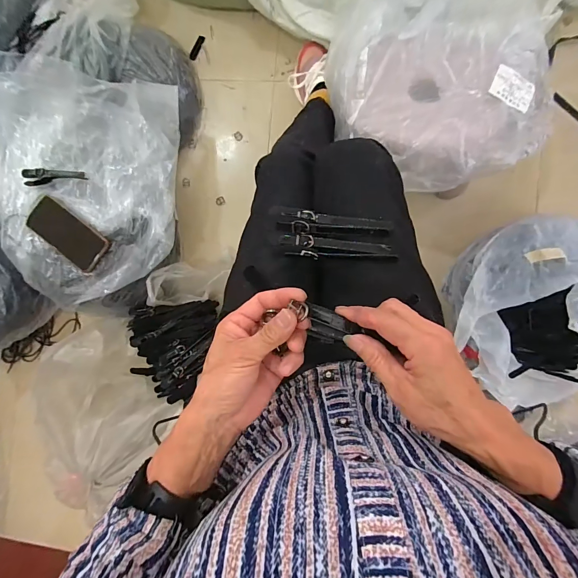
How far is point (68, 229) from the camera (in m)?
0.635
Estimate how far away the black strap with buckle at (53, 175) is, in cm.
65.9
